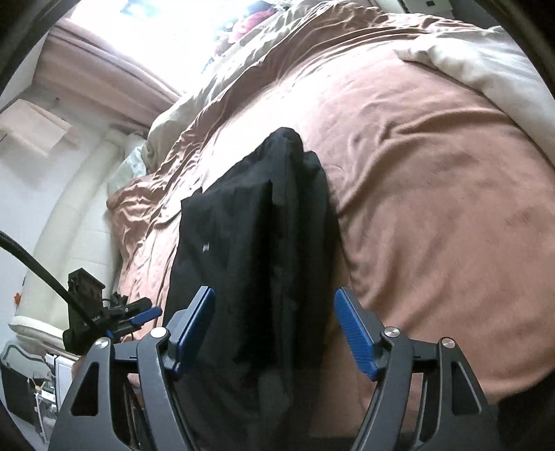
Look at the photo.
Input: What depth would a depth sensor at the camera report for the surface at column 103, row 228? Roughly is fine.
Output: The camera sees the surface at column 103, row 228 at a depth of 110 cm.
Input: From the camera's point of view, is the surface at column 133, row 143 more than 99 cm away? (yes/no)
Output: yes
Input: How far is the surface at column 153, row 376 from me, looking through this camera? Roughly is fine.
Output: Measured from the camera, the surface at column 153, row 376 is 5 cm away.
